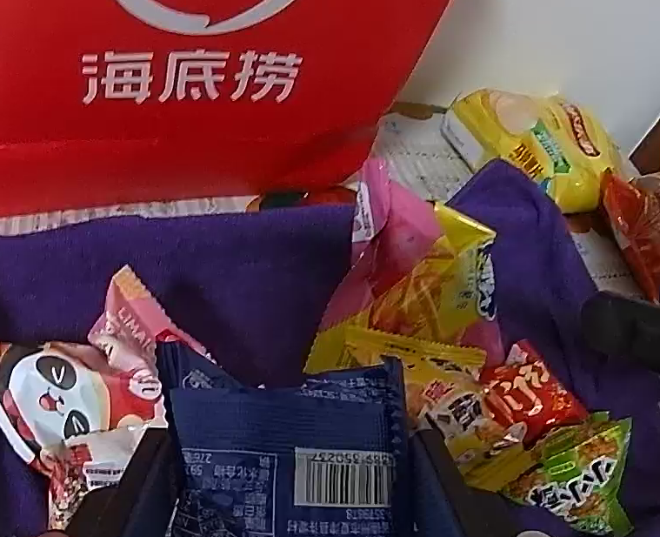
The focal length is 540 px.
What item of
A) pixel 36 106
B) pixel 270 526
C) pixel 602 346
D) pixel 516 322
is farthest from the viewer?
pixel 516 322

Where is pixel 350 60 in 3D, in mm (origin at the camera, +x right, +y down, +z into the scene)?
(10, -97, 236)

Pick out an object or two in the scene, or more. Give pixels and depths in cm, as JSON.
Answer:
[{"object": "blue packet", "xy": [289, 467], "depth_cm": 10.1}, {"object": "purple cloth", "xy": [232, 258], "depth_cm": 24.6}]

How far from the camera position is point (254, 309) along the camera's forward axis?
0.247 metres

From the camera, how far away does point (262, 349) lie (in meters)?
0.238

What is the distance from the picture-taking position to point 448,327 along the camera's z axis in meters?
0.234

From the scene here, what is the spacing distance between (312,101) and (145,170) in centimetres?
9.0

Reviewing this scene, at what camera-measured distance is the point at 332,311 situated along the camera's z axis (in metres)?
0.242

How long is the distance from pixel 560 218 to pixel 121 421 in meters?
0.275

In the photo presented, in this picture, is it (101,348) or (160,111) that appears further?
(160,111)

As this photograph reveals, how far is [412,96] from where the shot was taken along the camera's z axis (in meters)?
0.427

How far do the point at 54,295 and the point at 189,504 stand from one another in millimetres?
145

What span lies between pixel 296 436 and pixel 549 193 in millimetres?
299

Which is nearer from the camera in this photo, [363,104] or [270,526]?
[270,526]

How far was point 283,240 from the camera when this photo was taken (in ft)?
0.832

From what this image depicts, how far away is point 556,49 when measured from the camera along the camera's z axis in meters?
0.429

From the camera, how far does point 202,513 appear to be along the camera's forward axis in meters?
0.097

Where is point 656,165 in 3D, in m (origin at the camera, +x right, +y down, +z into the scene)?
(0.416, -0.136, 0.582)
